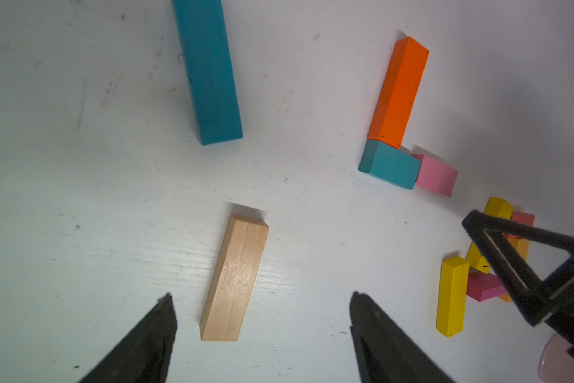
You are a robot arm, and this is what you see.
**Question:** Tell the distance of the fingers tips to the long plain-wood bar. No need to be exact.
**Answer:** It measures 9 cm.

